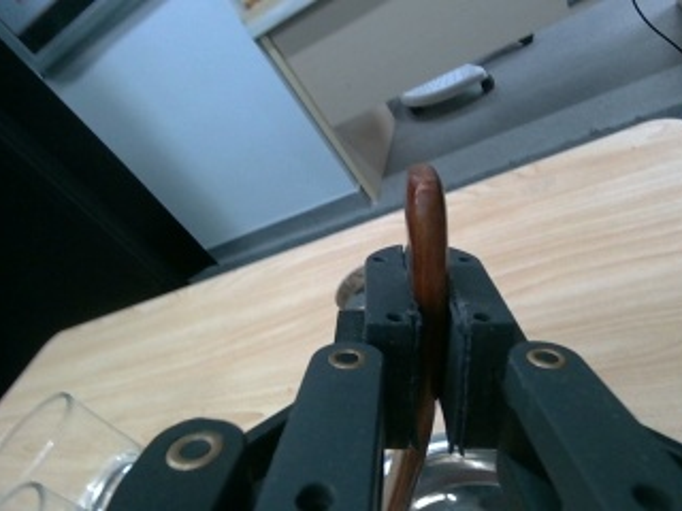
nearer of point x=329, y=145 and the spoon handle at x=423, y=220 = spoon handle at x=423, y=220
nearer of point x=567, y=196 and point x=518, y=475 = point x=518, y=475
nearer of point x=167, y=220 and point x=670, y=103 = point x=670, y=103
nearer of point x=30, y=177 and point x=435, y=99 = point x=30, y=177
